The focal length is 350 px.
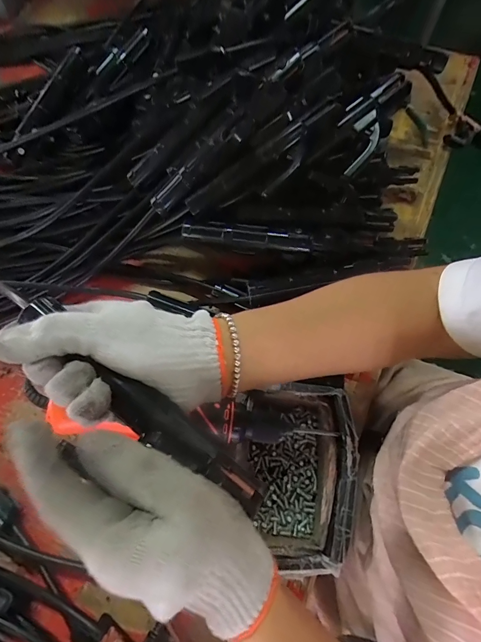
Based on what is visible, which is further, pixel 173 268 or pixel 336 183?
pixel 173 268

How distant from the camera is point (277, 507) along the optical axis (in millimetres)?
370

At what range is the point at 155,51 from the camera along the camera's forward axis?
540mm

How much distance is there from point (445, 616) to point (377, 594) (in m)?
0.14

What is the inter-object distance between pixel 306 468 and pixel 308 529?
5.8cm

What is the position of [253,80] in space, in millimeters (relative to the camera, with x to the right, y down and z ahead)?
(14, -266, 387)

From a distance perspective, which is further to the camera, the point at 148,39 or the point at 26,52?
the point at 26,52

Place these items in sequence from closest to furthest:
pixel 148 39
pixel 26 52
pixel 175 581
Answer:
pixel 175 581
pixel 148 39
pixel 26 52

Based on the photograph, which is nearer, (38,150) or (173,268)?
(173,268)

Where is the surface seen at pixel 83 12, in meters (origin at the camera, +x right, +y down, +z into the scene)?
(-0.331, -0.651, 0.738)

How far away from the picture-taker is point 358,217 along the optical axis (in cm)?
42.0

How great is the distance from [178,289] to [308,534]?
32.9cm

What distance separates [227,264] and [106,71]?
0.35 metres

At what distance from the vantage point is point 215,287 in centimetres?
44.7

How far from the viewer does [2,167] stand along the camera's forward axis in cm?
57.1

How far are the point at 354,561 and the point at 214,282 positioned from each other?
0.36 metres

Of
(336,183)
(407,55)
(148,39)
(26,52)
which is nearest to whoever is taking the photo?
(336,183)

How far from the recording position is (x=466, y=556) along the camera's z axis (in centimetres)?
17.2

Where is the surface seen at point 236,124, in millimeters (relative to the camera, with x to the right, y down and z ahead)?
(-5, -213, 380)

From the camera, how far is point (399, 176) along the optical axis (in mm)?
500

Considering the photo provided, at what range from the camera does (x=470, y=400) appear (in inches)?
8.16

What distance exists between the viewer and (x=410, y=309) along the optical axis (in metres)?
0.28

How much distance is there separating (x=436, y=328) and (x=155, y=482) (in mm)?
230
